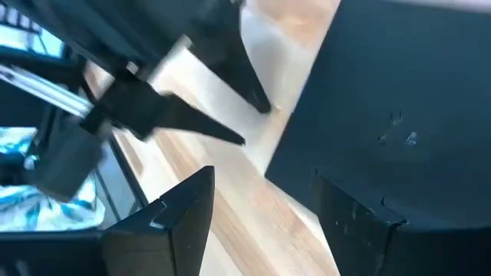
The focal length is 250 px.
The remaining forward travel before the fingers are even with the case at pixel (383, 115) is 3.8 centimeters.
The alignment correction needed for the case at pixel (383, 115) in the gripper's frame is 6.7 centimeters to the right and 2.0 centimeters up.
